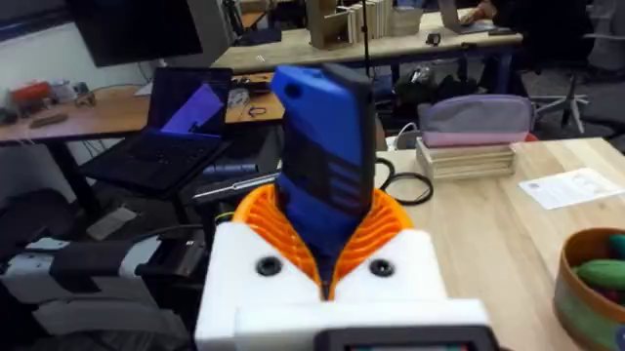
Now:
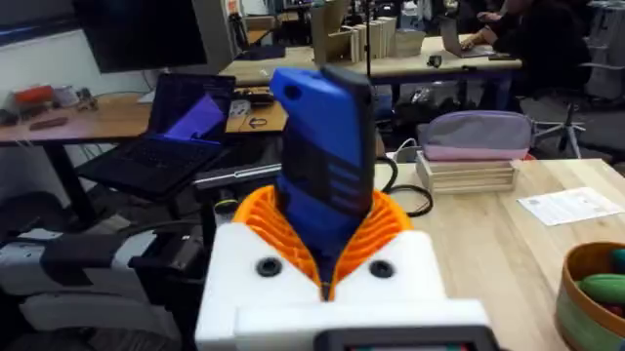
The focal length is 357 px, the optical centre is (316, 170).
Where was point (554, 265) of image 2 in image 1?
[553, 250]
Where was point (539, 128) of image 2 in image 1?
[541, 103]
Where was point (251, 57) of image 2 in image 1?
[247, 42]
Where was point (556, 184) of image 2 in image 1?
[556, 166]
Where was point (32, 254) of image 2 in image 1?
[42, 265]
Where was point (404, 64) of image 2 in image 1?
[403, 44]
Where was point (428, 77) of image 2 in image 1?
[427, 55]
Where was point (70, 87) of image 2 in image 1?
[67, 82]
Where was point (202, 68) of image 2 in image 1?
[198, 58]
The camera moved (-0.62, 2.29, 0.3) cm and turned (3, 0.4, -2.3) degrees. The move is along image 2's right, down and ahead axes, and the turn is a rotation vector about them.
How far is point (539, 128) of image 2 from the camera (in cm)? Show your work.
Match in image 1: (541, 103)
Lens distortion: small
With the camera's turn undone = (541, 103) rotated by (-3, -0.4, 2.3) degrees = (538, 131)
Shift in y = 131 - 128 = 3 px, too small to triangulate
Depth by eye ≈ 285.6 cm
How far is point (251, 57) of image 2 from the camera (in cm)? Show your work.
Match in image 1: (247, 42)
Lens distortion: small
With the camera's turn undone = (247, 42) rotated by (-3, -0.4, 2.3) degrees = (250, 60)
Shift in y = 60 - 57 = 3 px, too small to triangulate
Depth by eye ≈ 276.1 cm
